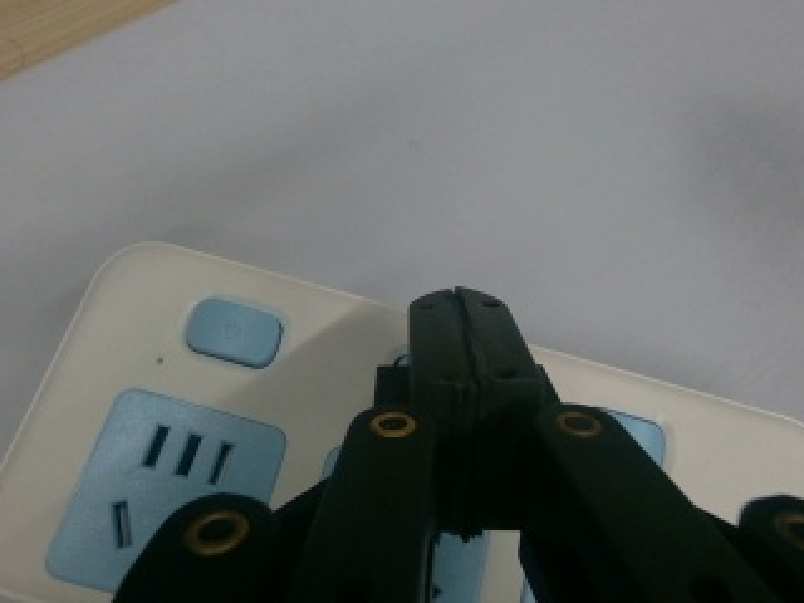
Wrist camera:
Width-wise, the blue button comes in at 12 millimeters.
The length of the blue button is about 19 millimeters.
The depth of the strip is 107 millimeters.
